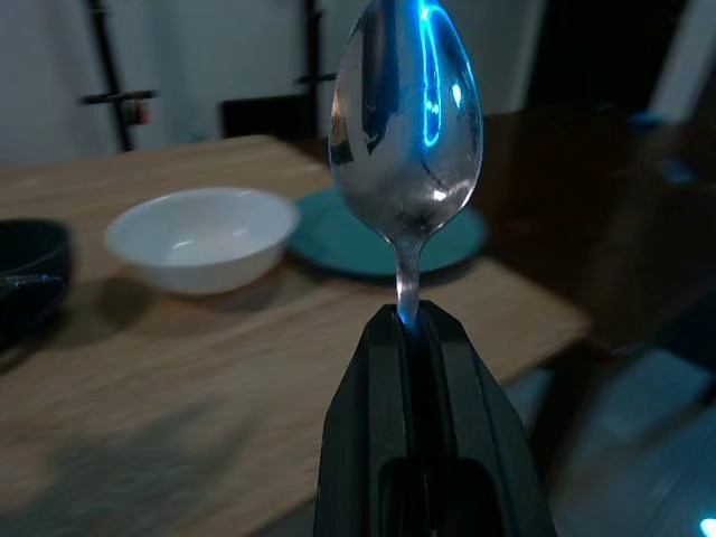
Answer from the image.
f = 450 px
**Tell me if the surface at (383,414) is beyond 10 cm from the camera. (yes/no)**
no

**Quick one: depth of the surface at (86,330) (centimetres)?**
32.7 cm

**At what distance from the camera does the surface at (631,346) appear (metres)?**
0.359 m

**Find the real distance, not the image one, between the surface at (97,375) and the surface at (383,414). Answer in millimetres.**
278 mm

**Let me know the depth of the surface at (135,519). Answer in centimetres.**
21.0 cm

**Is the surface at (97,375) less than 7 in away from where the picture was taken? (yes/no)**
no

